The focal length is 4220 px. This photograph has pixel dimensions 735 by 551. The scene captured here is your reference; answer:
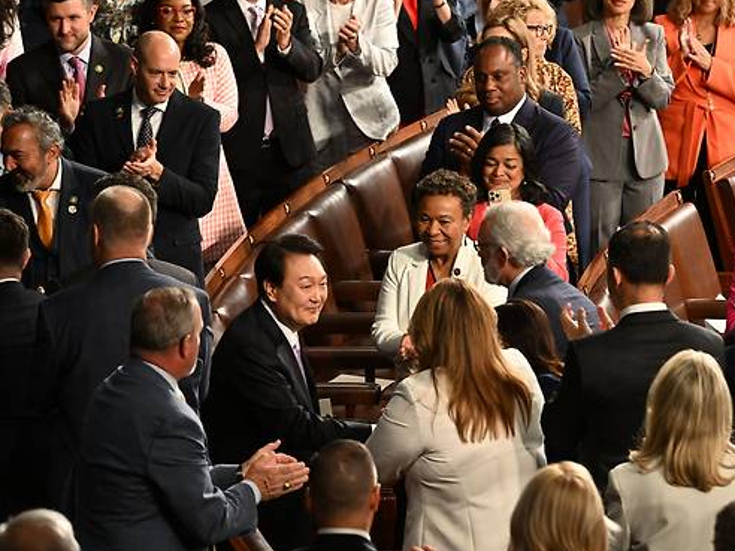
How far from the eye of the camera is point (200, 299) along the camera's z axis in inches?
494

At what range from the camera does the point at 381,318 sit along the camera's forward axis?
14.8m

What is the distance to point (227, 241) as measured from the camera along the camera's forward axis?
18495 millimetres

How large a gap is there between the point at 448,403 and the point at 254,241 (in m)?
7.06

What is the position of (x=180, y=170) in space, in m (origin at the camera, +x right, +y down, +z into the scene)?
(-0.73, -0.41, 16.48)

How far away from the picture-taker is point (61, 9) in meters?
17.6

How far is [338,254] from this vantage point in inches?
765

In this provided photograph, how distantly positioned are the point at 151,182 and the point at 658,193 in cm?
547

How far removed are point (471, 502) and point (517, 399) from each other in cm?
32

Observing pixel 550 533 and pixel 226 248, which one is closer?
pixel 550 533

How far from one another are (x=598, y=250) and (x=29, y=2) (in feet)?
9.92

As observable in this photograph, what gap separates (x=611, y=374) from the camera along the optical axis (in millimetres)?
11688

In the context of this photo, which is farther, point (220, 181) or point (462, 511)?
point (220, 181)

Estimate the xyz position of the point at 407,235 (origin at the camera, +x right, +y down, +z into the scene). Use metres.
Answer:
(0.19, -0.19, 20.32)

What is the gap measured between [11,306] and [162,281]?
847 mm

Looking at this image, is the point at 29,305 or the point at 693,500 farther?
the point at 29,305

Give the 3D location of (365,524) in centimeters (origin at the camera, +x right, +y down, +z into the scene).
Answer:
(-1, 58, 981)

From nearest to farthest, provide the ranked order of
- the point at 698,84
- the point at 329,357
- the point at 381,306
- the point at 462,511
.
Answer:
the point at 462,511 < the point at 381,306 < the point at 329,357 < the point at 698,84

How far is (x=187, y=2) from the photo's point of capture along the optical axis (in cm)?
1812

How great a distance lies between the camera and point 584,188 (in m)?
17.9

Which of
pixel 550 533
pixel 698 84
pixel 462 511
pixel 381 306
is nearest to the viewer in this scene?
pixel 550 533

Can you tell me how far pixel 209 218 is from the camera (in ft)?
59.8

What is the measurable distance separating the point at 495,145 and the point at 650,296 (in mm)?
4033
